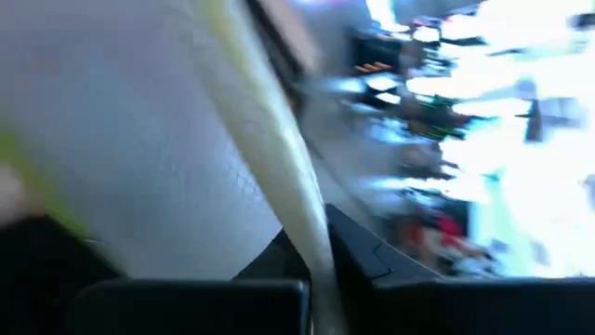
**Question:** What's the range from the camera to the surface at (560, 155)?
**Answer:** Depth: 3041 mm.

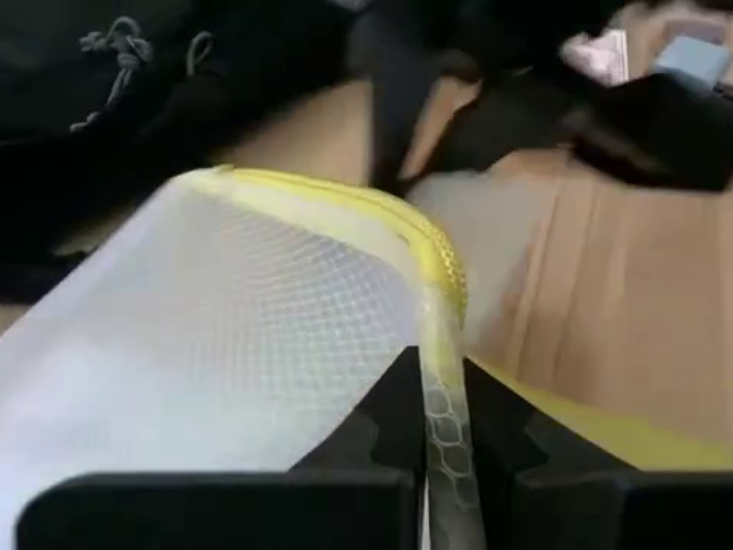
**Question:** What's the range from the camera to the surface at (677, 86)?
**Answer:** Depth: 149 mm.

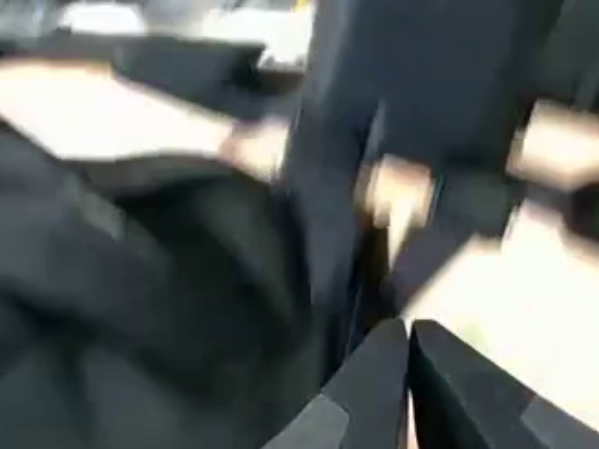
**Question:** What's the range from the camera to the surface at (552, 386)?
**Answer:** Depth: 259 mm.

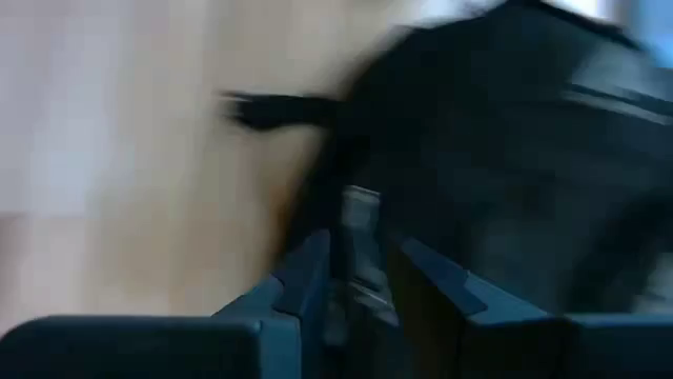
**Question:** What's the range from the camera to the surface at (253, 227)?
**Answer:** Depth: 255 mm.

